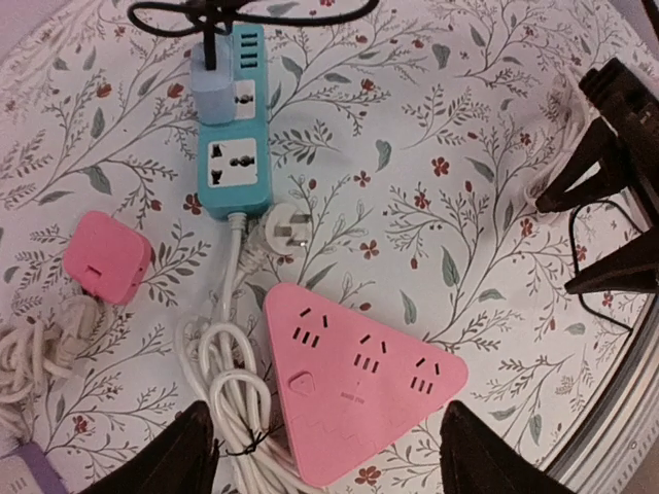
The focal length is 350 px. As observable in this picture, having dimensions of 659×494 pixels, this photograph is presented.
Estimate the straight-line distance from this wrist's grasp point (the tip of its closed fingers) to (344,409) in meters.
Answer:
0.12

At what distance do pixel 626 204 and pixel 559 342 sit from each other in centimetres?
18.9

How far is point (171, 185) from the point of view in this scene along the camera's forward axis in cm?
25.1

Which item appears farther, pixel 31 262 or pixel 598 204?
pixel 598 204

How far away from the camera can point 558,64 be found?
1.034ft

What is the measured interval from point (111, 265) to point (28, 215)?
0.12 metres

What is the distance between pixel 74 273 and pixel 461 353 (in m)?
0.30

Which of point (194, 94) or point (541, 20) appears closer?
point (194, 94)

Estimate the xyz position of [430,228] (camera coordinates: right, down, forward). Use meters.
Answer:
(0.082, -0.010, 0.266)

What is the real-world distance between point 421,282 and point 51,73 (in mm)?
406

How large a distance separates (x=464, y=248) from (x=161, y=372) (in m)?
0.25

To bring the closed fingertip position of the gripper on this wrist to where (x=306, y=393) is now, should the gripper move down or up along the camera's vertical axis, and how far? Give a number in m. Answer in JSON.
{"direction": "down", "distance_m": 0.039}

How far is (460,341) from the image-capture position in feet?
0.84

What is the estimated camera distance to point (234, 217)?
0.773 ft

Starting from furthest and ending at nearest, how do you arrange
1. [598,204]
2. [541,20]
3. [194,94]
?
[541,20] > [598,204] > [194,94]

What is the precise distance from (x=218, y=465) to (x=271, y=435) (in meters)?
0.05

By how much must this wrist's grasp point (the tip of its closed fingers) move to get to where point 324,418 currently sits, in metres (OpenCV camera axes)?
(-0.001, 0.055, 0.103)

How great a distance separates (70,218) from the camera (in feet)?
0.78

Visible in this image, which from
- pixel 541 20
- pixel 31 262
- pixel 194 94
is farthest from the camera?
pixel 541 20

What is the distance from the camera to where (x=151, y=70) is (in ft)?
0.86

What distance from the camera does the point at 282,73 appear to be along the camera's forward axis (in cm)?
27.4

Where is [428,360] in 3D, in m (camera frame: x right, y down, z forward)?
(0.069, 0.080, 0.219)

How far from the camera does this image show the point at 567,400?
25.6 centimetres

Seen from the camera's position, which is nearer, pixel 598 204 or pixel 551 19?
pixel 598 204

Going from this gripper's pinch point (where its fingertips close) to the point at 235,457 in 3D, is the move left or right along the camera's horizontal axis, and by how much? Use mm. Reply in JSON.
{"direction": "left", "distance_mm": 59}

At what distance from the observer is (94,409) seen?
0.22 meters

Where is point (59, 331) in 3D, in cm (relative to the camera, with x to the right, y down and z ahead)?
(-19.5, 6.6, 20.0)
